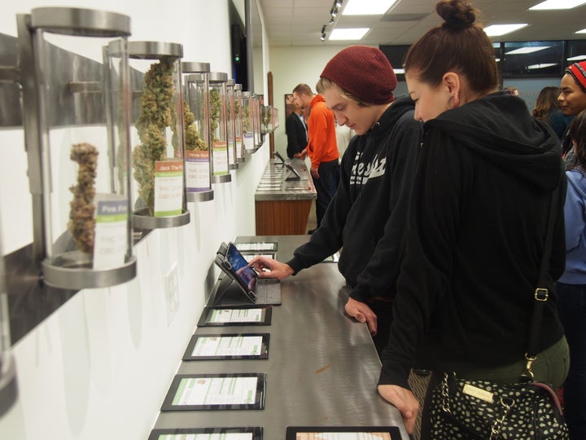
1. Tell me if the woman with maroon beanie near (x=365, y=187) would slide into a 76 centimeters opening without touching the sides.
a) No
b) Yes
b) Yes
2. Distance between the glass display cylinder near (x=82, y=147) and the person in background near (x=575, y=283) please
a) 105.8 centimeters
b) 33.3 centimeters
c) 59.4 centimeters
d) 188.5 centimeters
d) 188.5 centimeters
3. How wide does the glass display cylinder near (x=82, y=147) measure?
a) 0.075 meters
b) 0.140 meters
b) 0.140 meters
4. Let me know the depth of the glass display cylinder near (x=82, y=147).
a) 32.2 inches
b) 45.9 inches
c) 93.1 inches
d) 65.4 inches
b) 45.9 inches
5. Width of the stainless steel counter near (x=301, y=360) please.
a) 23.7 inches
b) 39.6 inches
a) 23.7 inches
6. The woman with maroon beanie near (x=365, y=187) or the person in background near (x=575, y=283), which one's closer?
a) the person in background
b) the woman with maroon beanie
b) the woman with maroon beanie
